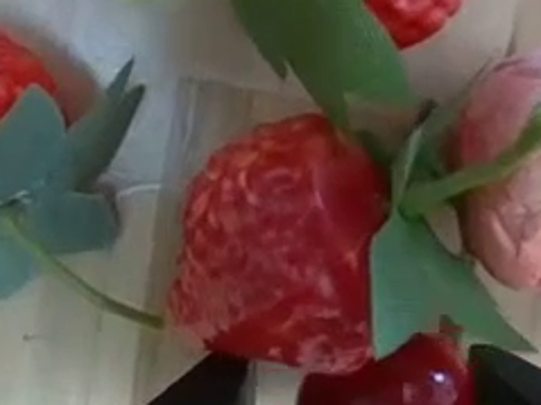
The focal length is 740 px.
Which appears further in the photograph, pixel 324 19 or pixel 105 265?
pixel 105 265

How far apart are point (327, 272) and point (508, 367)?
3.0cm

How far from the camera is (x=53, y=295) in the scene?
0.346 feet

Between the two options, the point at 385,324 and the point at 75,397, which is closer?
the point at 385,324

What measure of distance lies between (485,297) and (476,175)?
1.9 cm

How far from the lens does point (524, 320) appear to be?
0.358ft

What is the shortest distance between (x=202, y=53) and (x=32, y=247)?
34 millimetres

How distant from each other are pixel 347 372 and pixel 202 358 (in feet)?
0.068

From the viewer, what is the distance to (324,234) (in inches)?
3.28

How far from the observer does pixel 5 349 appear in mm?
107

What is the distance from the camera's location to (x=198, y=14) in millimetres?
99

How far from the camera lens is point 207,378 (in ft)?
0.295

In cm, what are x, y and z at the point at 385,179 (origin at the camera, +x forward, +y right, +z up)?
(8.9, 1.4, 0.3)

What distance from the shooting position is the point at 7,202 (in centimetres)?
8.9

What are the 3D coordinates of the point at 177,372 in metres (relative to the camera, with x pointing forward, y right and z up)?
(0.108, -0.014, -0.025)

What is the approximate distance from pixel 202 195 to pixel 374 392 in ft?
0.105

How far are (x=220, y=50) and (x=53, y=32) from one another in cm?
2.2

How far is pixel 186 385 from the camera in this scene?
8.8 centimetres

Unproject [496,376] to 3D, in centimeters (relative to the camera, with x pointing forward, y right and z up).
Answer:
(9.1, 2.9, -2.2)

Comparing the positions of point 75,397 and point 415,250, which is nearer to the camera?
point 415,250

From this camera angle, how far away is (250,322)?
0.086 meters
